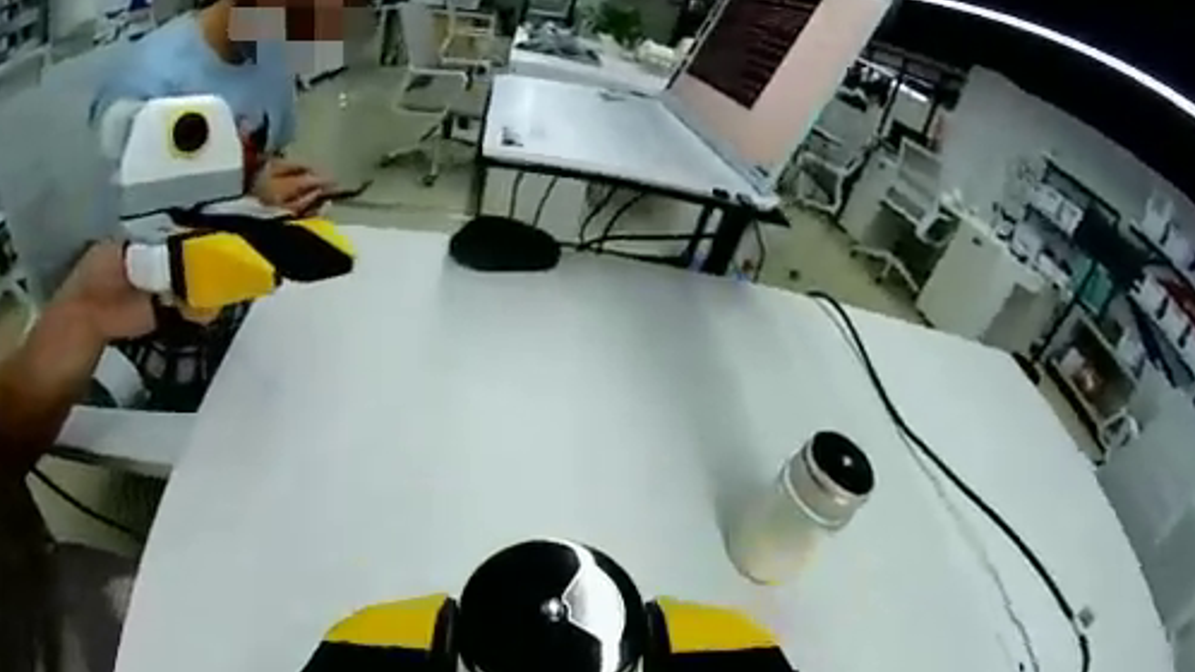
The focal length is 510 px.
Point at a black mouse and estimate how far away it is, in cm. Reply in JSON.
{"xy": [505, 246], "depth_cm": 44.7}
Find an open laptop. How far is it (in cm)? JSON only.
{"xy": [776, 51], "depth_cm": 40.8}
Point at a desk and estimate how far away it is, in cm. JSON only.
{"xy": [596, 135], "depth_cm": 44.1}
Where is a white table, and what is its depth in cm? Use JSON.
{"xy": [509, 423], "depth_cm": 31.4}
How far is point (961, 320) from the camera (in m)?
2.477
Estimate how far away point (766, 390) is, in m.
0.405
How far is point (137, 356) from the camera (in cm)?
54.0
